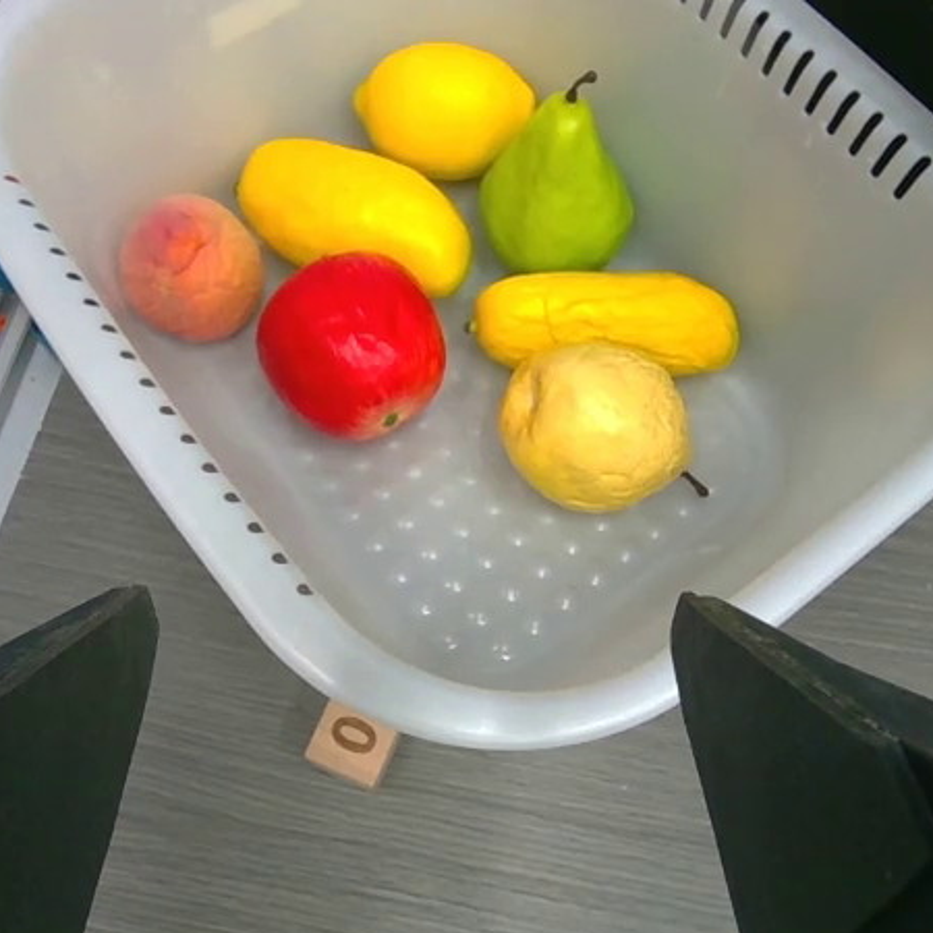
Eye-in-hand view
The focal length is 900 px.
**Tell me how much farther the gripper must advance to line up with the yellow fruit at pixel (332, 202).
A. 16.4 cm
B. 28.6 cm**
B

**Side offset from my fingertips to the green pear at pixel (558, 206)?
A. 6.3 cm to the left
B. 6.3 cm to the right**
B

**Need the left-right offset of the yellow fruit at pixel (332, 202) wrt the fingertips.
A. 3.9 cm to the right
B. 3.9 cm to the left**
B

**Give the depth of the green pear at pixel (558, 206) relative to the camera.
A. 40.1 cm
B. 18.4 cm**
A

